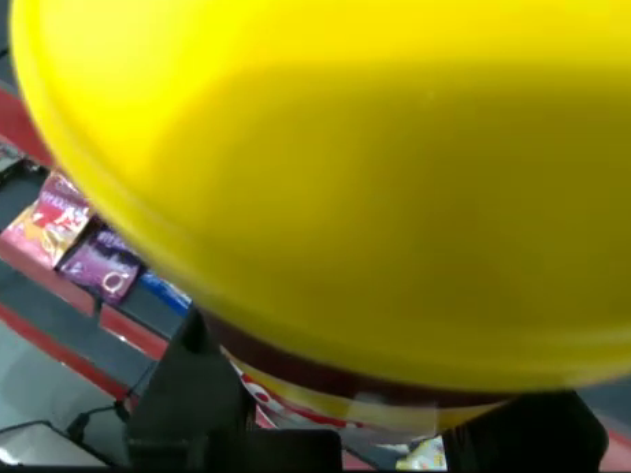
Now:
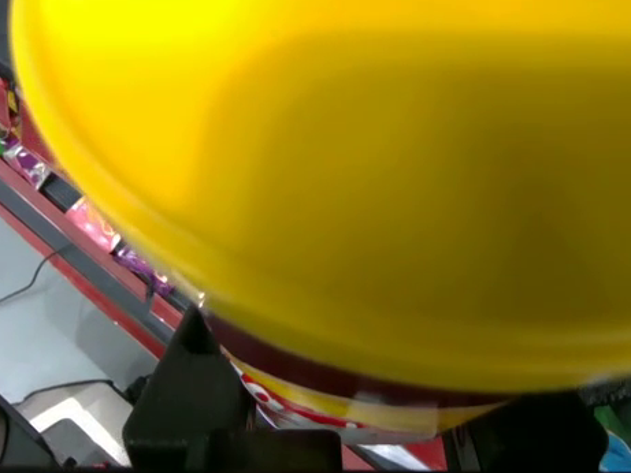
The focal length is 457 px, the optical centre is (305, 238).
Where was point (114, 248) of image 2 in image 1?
[56, 264]
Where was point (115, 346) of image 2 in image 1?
[53, 385]
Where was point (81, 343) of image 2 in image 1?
[10, 391]
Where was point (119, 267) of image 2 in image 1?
[64, 283]
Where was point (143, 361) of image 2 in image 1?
[86, 397]
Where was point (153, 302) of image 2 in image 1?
[103, 317]
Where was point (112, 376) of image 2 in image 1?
[50, 417]
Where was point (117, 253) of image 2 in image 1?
[59, 269]
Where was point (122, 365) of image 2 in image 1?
[61, 405]
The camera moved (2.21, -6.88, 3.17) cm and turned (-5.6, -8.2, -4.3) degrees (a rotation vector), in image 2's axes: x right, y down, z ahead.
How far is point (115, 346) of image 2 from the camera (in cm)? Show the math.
Match in image 1: (53, 385)
Lens distortion: small
Without the rotation = (53, 385) rotated by (5.6, 8.2, 4.3) degrees = (130, 314)
Shift in y = 314 - 346 = -32 px
Pixels from centre = 314 - 238 = 76 px
Depth = (focal length * move down - pixels from centre * move ahead) / shift = (457 * (-6.88) - 76 * 3.17) / (-32) = (-3144.16 - 240.92) / (-32) = -3385.08 / (-32) = 105.8 cm
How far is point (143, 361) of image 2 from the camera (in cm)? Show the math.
Match in image 1: (86, 397)
Lens distortion: small
Without the rotation = (86, 397) rotated by (5.6, 8.2, 4.3) degrees = (158, 328)
Shift in y = 328 - 361 = -33 px
Pixels from centre = 328 - 238 = 90 px
Depth = (focal length * move down - pixels from centre * move ahead) / shift = (457 * (-6.88) - 90 * 3.17) / (-33) = (-3144.16 - 285.3) / (-33) = -3429.46 / (-33) = 103.9 cm
